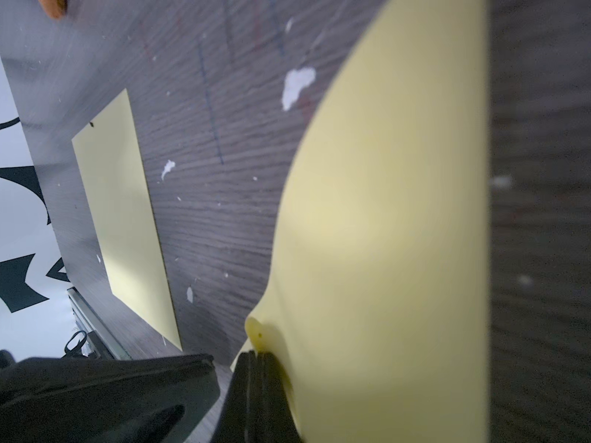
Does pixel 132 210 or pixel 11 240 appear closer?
pixel 132 210

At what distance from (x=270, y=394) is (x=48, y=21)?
0.283 meters

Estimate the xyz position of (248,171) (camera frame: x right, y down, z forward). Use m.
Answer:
(-0.016, -0.015, 0.078)

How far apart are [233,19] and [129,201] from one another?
0.126 meters

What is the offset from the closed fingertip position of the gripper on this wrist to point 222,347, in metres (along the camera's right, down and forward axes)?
(-0.023, 0.005, 0.021)

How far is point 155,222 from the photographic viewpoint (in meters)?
0.131

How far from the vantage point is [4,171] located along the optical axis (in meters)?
0.416

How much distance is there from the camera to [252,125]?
0.240ft

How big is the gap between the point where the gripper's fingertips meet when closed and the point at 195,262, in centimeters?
5.2

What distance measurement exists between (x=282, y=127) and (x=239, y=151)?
1.9 centimetres

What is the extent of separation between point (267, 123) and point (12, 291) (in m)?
0.689

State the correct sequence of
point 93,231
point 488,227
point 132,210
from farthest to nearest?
point 93,231 → point 132,210 → point 488,227

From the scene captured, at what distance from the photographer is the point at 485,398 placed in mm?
54

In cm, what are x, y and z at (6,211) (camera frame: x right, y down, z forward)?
(-57.4, -1.9, 41.9)

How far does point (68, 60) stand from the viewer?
0.160 metres

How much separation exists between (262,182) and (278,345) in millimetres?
53

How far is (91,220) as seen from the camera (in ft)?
0.738

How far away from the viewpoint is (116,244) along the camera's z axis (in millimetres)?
186

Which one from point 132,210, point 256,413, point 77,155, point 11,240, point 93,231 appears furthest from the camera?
point 11,240

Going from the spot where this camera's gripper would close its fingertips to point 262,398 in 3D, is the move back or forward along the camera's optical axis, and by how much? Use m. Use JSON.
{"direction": "back", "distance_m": 0.021}

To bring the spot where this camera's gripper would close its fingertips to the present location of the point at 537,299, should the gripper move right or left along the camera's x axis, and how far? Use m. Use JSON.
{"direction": "right", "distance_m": 0.052}

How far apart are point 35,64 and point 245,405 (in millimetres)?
373

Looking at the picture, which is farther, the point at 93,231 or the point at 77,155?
the point at 93,231

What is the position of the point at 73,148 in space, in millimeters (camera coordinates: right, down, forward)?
(-209, -64, 207)

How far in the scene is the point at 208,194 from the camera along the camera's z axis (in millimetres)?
94

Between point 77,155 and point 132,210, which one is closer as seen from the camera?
point 132,210

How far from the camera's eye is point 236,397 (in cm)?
7.1
